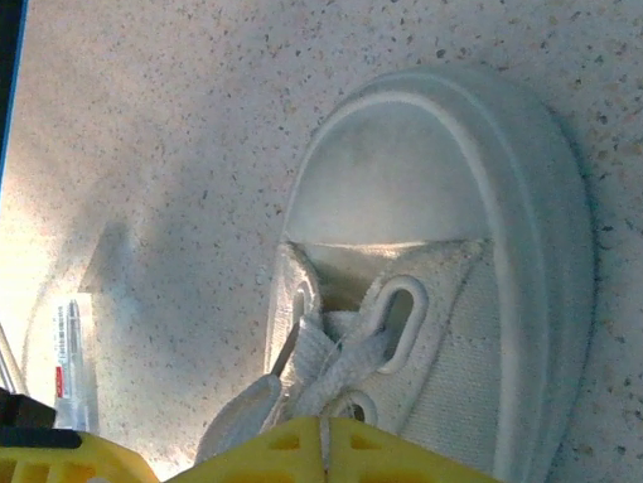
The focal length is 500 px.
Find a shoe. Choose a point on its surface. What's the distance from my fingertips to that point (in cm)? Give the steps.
Where the fingertips would meet: pixel (328, 444), depth ~ 9.3 cm
Shoe: pixel (433, 286), depth ~ 11.5 cm
Forward = object depth - fingertip depth = 11.5 - 9.3 = 2.2 cm
Right of the fingertips ~ 2.5 cm
Down from the fingertips ~ -2.9 cm
Total distance = sqrt(forward**2 + right**2 + down**2) = sqrt(2.2**2 + 2.5**2 + (-2.9)**2) = 4.4 cm
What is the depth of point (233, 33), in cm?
25.2
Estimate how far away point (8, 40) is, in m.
0.565
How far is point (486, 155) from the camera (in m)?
0.113
